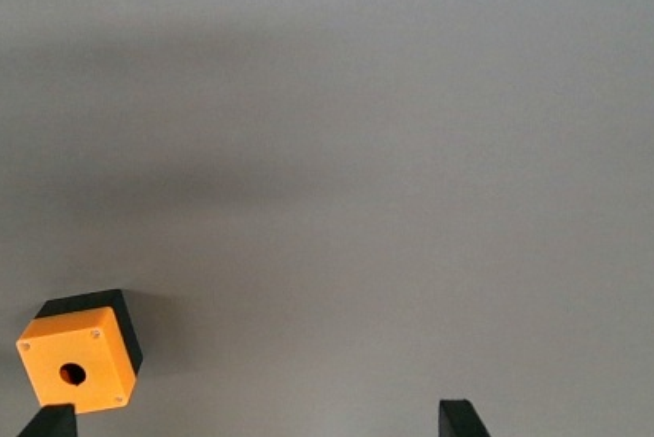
**Question:** How much left-right adjustment before the fingers are lined up with the orange box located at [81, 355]?
[1] 162 millimetres to the right [2] 162 millimetres to the left
**Answer:** [2]

**Question:** How far ahead, along the approach direction, is the orange box from the gripper fingers?
[1] 496 millimetres [2] 210 millimetres [3] 137 millimetres [4] 323 millimetres
**Answer:** [4]

